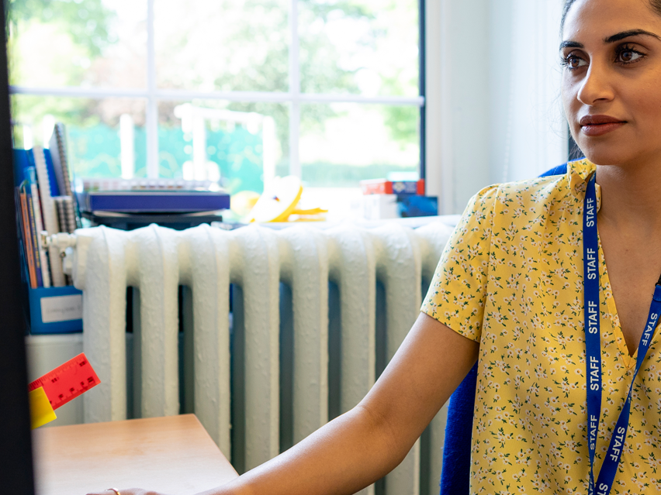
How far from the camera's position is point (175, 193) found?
128cm

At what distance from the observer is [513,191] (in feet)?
2.93

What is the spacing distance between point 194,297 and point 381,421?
51 cm

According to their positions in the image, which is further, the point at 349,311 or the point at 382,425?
the point at 349,311

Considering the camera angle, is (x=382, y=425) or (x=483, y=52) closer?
(x=382, y=425)

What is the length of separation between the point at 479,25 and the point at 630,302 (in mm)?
992

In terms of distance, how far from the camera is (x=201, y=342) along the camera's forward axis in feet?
4.01

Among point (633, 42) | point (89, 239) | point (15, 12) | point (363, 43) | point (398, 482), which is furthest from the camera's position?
point (363, 43)

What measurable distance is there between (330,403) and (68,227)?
0.55m

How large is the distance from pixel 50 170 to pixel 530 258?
2.64 feet

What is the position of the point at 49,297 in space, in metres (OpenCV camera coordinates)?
(-0.44, 0.08, 1.18)

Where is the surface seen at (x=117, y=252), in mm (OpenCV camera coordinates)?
(-321, 8, 1133)

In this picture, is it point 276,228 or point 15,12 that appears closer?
point 15,12

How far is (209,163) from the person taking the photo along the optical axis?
5.05 ft

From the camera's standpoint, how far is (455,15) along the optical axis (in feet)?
5.24

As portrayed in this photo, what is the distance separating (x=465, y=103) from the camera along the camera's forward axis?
1634 millimetres

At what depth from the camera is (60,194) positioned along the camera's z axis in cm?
122

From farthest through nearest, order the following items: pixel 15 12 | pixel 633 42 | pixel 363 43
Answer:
pixel 363 43 > pixel 633 42 > pixel 15 12

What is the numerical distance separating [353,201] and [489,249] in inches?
27.9

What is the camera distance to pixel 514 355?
80 centimetres

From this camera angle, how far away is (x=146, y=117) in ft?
4.94

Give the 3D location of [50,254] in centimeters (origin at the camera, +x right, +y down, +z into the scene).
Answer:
(-44, 1, 118)
